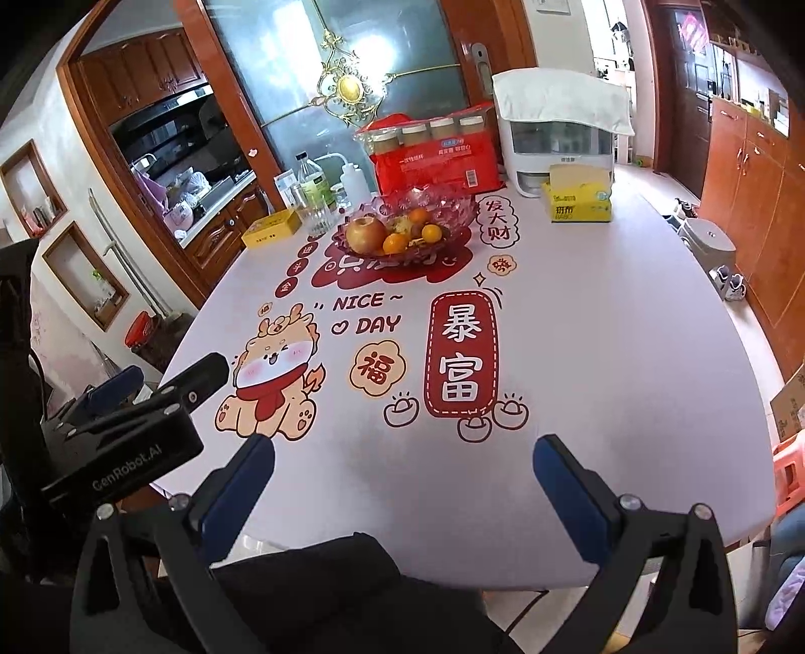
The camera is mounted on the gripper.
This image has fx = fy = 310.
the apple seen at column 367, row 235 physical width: 2.6 in
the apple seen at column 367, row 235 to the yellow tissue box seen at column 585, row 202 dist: 16.4 in
